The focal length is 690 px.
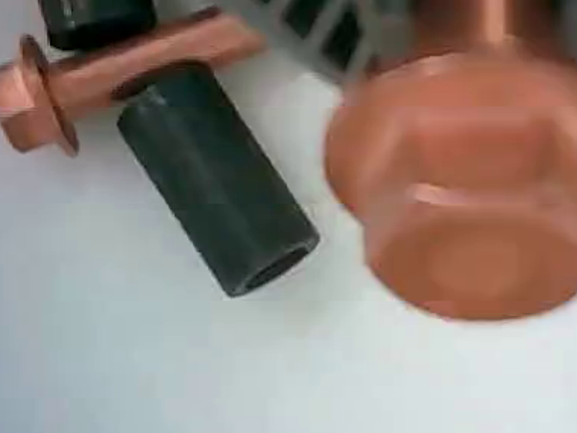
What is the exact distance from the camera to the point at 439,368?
24.4 cm

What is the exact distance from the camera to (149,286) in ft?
0.789

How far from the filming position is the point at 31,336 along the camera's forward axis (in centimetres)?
24.2

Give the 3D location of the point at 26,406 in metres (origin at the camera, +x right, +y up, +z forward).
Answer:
(-0.093, -0.068, 0.245)

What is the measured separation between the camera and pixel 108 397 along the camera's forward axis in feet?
0.803

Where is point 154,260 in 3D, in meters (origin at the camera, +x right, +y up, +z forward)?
(-0.047, -0.015, 0.239)

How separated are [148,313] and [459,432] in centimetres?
11.9

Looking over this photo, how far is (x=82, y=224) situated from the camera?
23.8 centimetres

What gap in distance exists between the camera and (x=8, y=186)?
0.777 ft

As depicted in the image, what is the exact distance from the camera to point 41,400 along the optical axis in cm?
24.5

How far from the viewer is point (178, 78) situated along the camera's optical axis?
208 mm

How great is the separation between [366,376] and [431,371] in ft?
0.077

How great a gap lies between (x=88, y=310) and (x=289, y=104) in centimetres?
10.0
